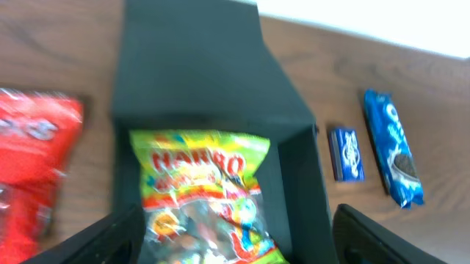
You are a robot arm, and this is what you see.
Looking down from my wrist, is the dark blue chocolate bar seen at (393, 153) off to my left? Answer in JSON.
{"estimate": false}

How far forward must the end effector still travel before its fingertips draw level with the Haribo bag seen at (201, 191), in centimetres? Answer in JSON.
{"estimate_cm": 12.5}

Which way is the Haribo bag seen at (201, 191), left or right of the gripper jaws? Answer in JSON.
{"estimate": "left"}

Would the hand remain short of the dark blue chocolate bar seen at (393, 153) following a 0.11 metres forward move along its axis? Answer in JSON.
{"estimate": true}

